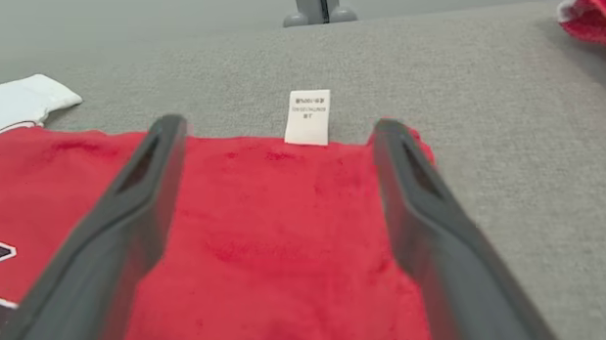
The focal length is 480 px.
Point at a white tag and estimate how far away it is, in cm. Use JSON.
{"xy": [307, 102], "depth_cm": 27.3}
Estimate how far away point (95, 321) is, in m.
0.064
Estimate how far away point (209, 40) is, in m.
0.444
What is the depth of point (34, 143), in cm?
30.3
